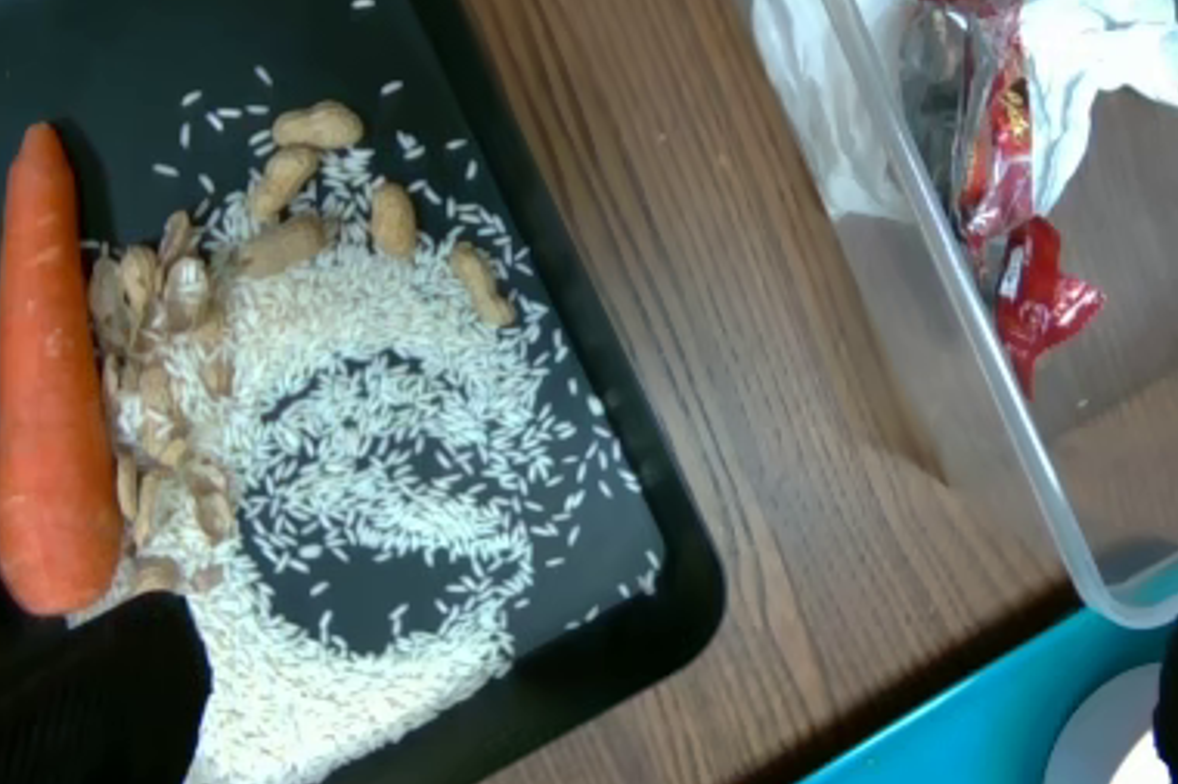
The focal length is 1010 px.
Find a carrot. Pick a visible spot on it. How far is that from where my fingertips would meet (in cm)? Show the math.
Where the fingertips would meet: at (677, 651), depth ≈ 9.5 cm
Carrot: at (57, 525), depth ≈ 26.9 cm
Forward = object depth - fingertip depth = 26.9 - 9.5 = 17.4 cm
Right of the fingertips ≈ -16.9 cm
Down from the fingertips ≈ 2.8 cm
Total distance = √(forward² + right² + down²) = √(17.4² + (-16.9)² + 2.8²) = 24.4 cm
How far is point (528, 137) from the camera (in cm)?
32.3
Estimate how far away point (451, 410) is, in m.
0.318
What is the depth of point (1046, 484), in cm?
26.4
